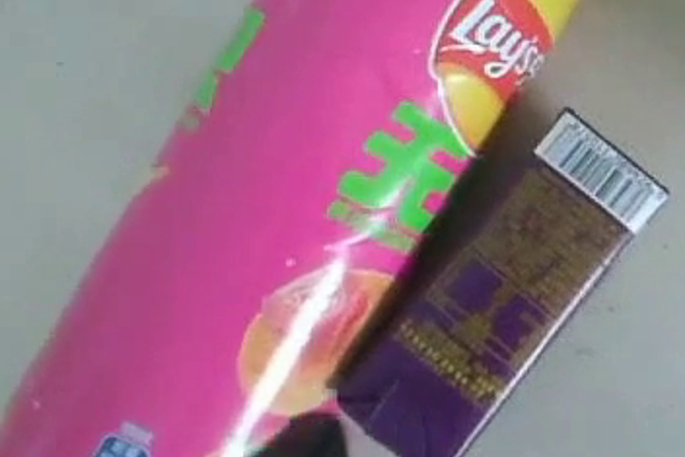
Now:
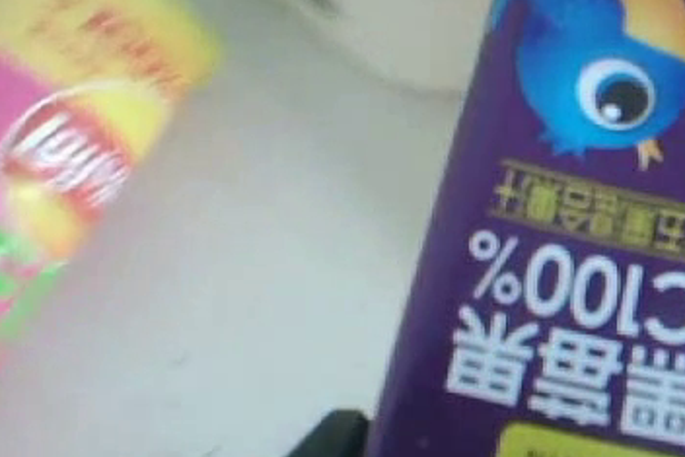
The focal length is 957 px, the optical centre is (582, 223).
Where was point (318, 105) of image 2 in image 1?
out of view
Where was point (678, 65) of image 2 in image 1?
out of view
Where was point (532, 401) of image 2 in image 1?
moved
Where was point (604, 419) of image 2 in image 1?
moved
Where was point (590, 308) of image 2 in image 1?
out of view
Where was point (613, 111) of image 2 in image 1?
out of view
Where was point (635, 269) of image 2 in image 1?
out of view
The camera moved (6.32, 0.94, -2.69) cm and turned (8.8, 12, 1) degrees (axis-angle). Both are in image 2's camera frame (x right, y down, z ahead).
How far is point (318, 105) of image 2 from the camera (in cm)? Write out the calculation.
In image 1: out of view, so can't triangulate
Depth ~ 31.4 cm
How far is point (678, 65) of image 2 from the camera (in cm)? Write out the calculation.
In image 1: out of view, so can't triangulate
Depth ~ 10.3 cm
